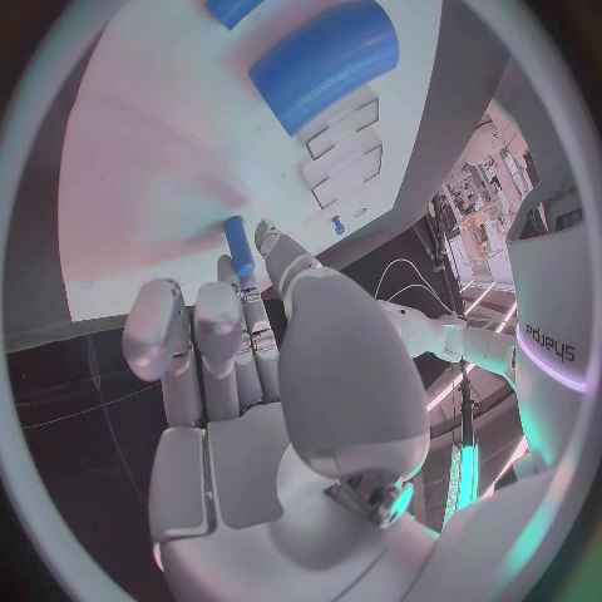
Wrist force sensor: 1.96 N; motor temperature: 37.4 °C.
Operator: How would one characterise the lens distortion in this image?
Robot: The image displays strong wide-angle distortion, with a curved rim visible around its edges.
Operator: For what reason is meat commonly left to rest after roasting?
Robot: Resting allows the juices to redistribute, so that less liquid is lost when the meat is carved.
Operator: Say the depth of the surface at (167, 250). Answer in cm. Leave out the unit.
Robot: 13.1
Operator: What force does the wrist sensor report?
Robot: The wrist sensor reports a force of 1.96 N.
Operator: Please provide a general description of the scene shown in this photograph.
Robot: A grey robotic hand reaches towards a pale tabletop on which several blue objects rest. Part of a light-coloured robot body with a glowing strip is visible on the right, and a cluttered area with bright lines of light lies in the background. The view is framed by the circular edge of a wide-angle lens.
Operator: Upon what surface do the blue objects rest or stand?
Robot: On the pale tabletop
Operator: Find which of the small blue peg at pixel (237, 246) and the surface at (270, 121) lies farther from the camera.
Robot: small blue peg at pixel (237, 246)
